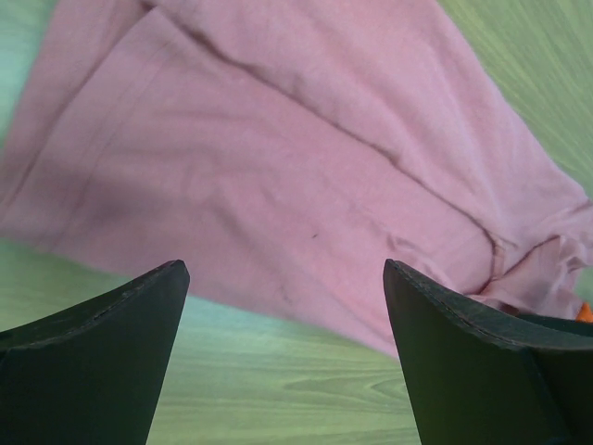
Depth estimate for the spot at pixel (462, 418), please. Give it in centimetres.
Measured from the camera, the spot at pixel (462, 418) is 8.1 cm away.

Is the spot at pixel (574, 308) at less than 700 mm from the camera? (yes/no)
yes

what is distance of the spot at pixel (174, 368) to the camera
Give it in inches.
From the lens, the spot at pixel (174, 368) is about 8.5 in away.

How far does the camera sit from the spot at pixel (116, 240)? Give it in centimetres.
From the viewpoint of this photo, the spot at pixel (116, 240) is 18.3 cm away.

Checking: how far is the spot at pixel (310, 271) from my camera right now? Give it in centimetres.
In camera coordinates, the spot at pixel (310, 271) has a depth of 25.4 cm.

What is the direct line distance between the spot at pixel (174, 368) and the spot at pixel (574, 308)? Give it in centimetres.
Between the spot at pixel (174, 368) and the spot at pixel (574, 308), the distance is 57.4 cm.

